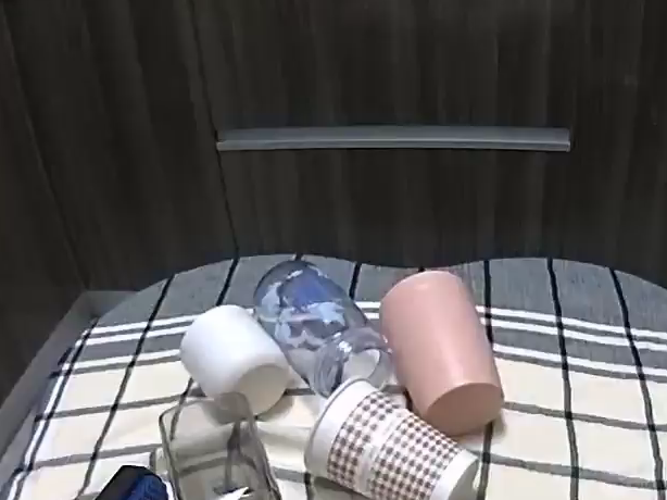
- In a left-right mirrored copy of this photo, which side shows the white cup near (229, 355), right or left?
- Right.
- Which direction, right or left from the camera's perspective, does the white cup near (229, 355) travel if someone pushes it directly toward the checked paper cup near (368, 444)?
- Right.
